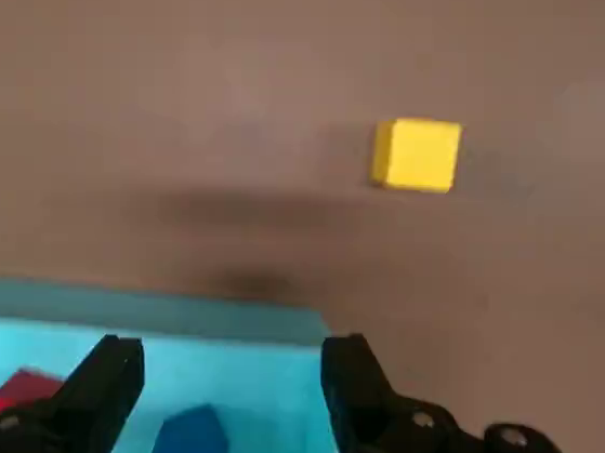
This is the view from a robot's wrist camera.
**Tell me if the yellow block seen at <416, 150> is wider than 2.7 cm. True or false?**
True.

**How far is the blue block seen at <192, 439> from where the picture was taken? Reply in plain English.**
Maybe 34.2 cm.

